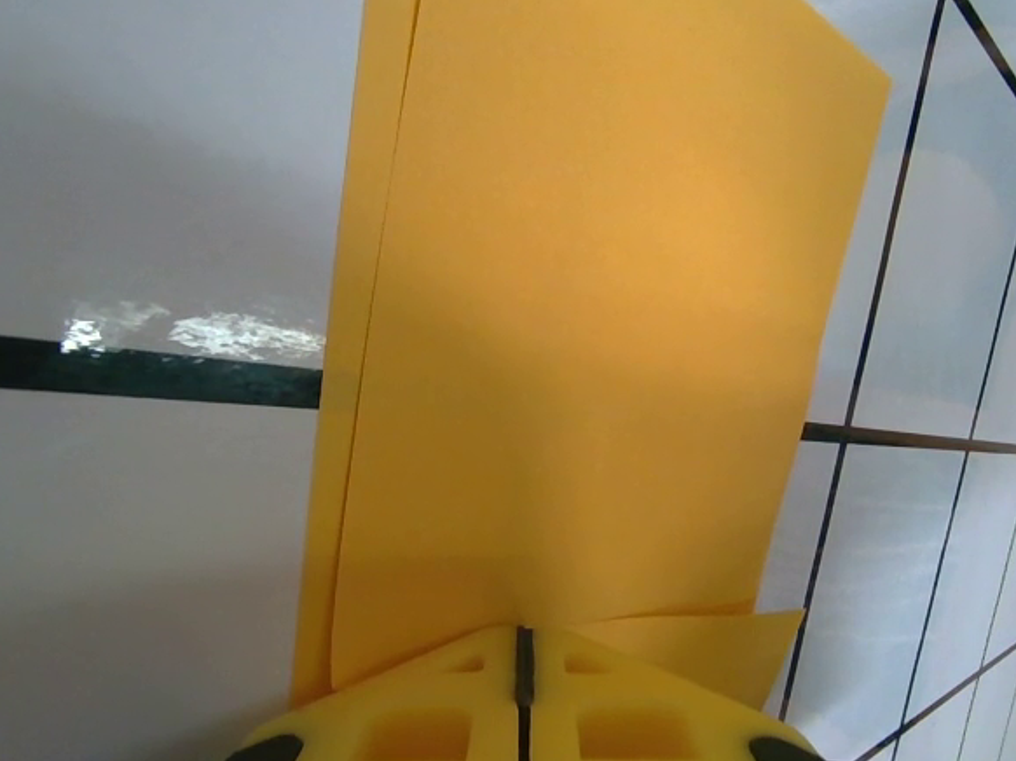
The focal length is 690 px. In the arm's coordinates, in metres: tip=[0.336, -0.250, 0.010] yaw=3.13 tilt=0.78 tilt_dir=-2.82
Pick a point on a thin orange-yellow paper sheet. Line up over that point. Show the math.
Thin orange-yellow paper sheet: pixel (629, 170)
Going straight down, the gripper lands at: (513, 653)
Gap right in the picture ≈ 0.019 m
Gap up in the picture ≈ 0.064 m
Picture right, in the arm's axes = (cos(yaw), sin(yaw)) = (cos(3.13), sin(3.13)) = (-1.000, 0.012)
Picture up, in the arm's axes = (-sin(yaw), cos(yaw)) = (-0.012, -1.000)
Move = gap right · picture right + gap up · picture up = 0.019 · (-1.000, 0.012) + 0.064 · (-0.012, -1.000) = (-0.020, -0.064) m
Target = tip + move = (0.336, -0.250) + (-0.020, -0.064) = (0.316, -0.314) m
Length of the move = √((-0.020)² + (-0.064)²) = 0.067 m
Lined up to begin with (within 0.02 m)? 0.067 ≥ 0.02, so no
